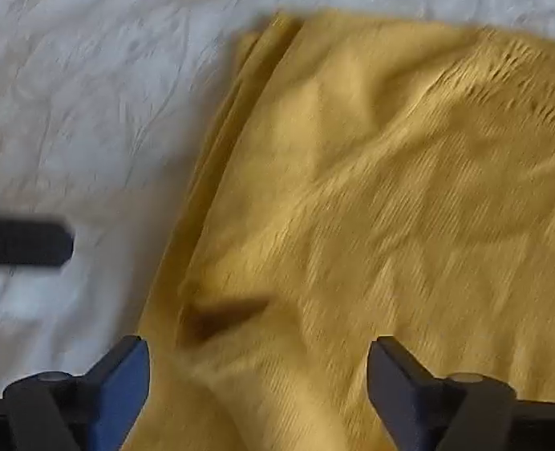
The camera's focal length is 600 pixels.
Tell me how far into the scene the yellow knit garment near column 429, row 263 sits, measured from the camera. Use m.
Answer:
0.199 metres
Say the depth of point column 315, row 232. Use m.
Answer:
0.221 metres
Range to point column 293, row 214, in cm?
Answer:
22.4 centimetres
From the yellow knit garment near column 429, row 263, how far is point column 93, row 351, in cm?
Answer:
14.7 centimetres
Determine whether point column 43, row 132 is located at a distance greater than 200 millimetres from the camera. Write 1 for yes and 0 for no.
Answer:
1
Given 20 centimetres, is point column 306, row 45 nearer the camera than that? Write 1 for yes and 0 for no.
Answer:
0
